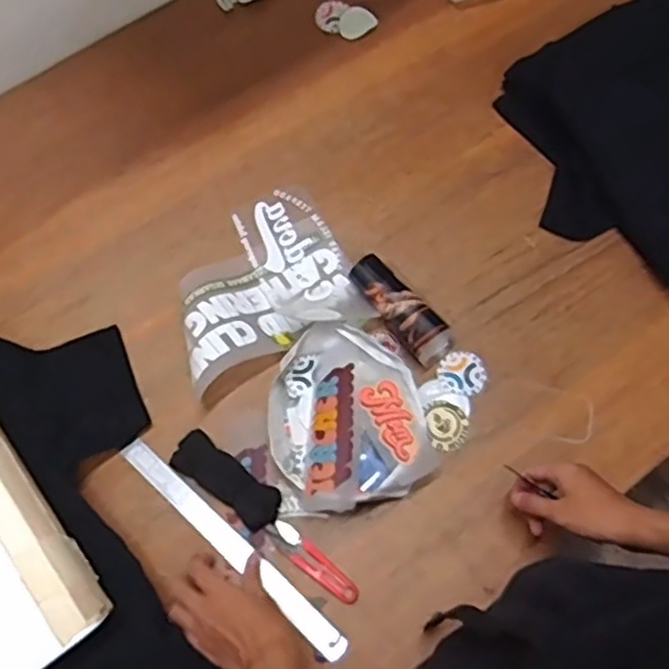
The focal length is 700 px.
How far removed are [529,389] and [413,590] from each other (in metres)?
0.264

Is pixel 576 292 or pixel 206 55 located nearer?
pixel 576 292

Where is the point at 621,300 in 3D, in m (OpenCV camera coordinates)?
(0.349, -0.041, 0.845)

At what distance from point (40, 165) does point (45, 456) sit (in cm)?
44.4

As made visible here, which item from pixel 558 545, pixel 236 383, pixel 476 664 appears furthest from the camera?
pixel 236 383

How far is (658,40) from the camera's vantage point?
3.361ft

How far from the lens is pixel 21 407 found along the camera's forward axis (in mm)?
722

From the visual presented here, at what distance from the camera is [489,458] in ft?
2.567

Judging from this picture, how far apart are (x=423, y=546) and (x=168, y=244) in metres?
0.476

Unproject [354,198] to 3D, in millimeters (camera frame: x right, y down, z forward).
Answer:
(26, -176, 907)

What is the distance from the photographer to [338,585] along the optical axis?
73.0cm

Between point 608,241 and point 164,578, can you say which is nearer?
point 164,578

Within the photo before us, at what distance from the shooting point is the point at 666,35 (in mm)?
1019

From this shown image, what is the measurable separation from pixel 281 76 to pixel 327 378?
45.5 centimetres

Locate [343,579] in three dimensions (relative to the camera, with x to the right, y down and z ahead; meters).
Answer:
(0.009, 0.258, 0.732)

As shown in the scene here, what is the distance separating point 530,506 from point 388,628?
194 millimetres

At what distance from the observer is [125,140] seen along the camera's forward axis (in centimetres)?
95.1

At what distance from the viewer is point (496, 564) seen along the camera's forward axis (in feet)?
2.423

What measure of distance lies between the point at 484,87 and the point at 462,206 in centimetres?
18.8

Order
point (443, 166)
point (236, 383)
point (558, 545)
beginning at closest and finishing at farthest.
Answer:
1. point (558, 545)
2. point (236, 383)
3. point (443, 166)

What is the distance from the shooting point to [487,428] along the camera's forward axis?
795 millimetres

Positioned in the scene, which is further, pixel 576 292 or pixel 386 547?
pixel 576 292

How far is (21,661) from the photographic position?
56.2 cm
